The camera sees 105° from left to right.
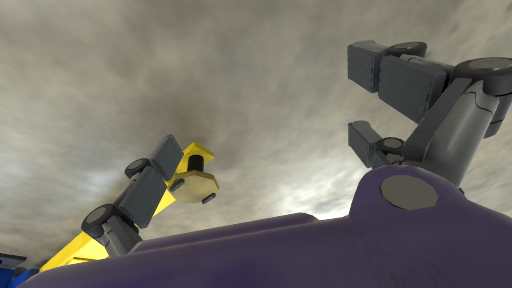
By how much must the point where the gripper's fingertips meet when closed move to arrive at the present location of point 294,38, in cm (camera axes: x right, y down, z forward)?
(9.4, -24.8, 34.7)

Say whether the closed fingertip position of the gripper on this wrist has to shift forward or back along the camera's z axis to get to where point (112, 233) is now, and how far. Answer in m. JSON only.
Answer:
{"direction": "back", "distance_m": 0.064}

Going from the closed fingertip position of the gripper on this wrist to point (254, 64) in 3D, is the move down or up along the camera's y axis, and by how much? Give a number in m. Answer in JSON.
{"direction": "up", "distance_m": 0.195}

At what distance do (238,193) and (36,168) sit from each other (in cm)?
70.1

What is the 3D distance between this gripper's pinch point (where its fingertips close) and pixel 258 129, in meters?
0.530

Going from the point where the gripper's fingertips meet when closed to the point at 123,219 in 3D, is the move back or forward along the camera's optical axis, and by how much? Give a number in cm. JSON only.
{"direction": "back", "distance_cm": 4.8}

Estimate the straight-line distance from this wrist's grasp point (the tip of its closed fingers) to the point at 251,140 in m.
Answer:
0.558

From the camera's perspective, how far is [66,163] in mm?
639

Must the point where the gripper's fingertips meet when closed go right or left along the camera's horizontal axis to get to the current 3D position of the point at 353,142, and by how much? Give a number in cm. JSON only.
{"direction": "right", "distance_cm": 7.0}

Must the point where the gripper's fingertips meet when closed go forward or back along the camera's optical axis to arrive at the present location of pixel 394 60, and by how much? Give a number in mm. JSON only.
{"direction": "back", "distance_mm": 66}

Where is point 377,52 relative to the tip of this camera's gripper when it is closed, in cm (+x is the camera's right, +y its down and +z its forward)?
(5.6, -2.8, -5.3)

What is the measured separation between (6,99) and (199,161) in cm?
47.8

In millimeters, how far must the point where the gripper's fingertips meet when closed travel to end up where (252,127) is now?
520

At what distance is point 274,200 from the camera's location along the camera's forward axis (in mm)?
1017

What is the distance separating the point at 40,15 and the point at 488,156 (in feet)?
6.065

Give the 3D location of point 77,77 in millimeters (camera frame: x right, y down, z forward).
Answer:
(-426, -159, 472)

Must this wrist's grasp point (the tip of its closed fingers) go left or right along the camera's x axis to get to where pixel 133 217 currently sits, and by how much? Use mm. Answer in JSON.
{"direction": "left", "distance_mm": 64}

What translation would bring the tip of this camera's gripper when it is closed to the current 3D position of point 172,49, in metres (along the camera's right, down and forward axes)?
(-0.198, -0.207, 0.318)

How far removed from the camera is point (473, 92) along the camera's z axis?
0.051 meters

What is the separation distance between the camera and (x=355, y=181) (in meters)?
1.022
